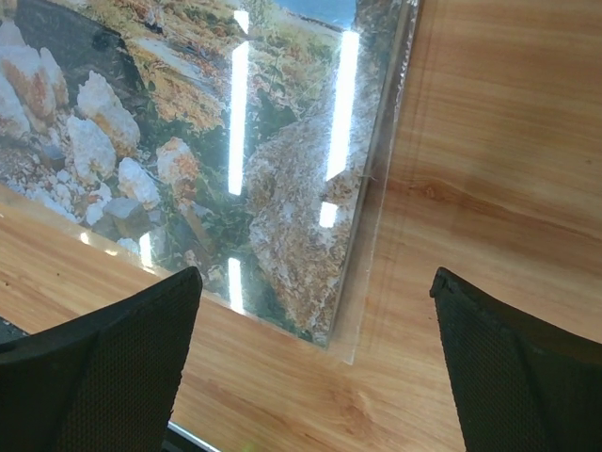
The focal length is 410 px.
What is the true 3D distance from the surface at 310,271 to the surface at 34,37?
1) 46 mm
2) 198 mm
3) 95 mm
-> 2
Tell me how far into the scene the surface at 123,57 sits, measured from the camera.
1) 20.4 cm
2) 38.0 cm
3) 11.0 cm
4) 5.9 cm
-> 1
